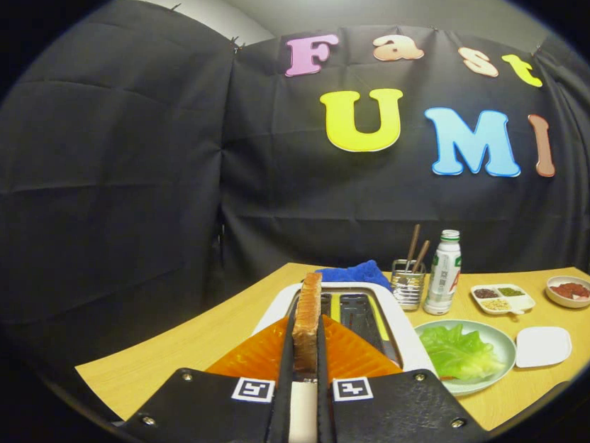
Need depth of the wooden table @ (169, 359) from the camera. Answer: 277 millimeters
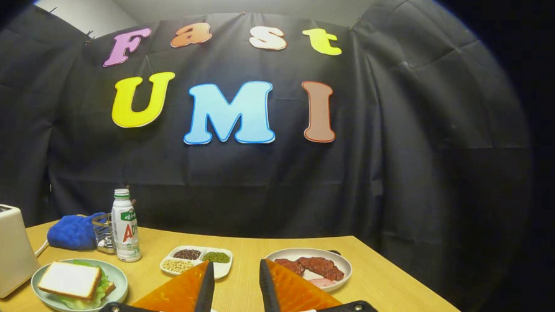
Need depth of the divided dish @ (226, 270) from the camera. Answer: 359 millimeters
